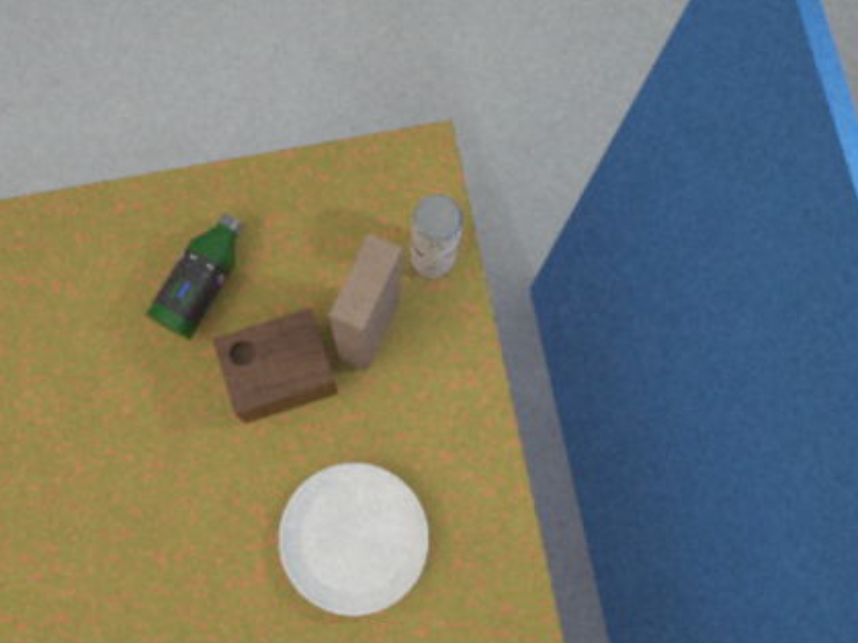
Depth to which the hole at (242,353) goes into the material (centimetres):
2
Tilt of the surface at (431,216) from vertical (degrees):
89
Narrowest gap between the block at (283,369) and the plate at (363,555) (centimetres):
8
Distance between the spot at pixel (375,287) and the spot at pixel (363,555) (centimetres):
32
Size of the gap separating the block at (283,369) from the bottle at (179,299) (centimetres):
4
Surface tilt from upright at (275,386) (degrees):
89
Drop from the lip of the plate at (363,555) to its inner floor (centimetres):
2
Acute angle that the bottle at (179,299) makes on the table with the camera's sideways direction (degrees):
62
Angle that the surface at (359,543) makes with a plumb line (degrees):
90
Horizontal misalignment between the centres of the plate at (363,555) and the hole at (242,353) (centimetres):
23
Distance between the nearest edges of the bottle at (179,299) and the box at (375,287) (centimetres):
16
